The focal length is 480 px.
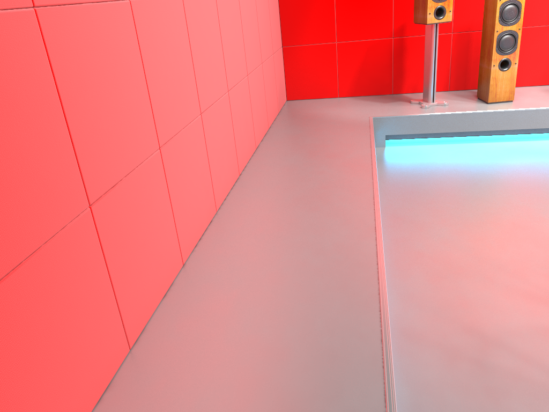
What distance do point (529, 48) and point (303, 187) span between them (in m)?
2.81

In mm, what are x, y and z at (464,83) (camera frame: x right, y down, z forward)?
(1708, -1104, 4284)

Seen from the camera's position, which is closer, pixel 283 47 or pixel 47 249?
pixel 47 249

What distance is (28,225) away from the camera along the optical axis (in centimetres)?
105

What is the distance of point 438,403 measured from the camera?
1.50m

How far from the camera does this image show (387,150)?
12.4 feet

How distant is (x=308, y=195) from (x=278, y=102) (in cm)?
190

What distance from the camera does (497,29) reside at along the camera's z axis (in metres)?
3.56

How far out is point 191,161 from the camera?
2050mm

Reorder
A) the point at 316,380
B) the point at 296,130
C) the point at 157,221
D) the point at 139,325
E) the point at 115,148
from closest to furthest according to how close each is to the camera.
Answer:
the point at 316,380 < the point at 115,148 < the point at 139,325 < the point at 157,221 < the point at 296,130

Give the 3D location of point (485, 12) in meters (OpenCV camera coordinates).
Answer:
(1.64, -1.50, 3.69)

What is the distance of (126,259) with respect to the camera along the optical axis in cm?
148

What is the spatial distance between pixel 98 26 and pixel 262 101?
222cm

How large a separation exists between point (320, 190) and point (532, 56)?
2805 mm

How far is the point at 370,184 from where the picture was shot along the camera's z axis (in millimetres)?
2525

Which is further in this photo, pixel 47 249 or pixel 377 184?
pixel 377 184

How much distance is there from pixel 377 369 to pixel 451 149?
106 inches

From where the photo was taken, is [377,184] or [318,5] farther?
[318,5]

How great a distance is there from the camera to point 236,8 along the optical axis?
2.83 m

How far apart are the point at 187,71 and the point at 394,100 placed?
2638mm

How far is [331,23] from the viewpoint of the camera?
4.25 meters

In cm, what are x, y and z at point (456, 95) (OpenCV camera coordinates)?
(159, -96, 415)

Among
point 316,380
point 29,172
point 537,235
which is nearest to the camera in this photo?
point 29,172
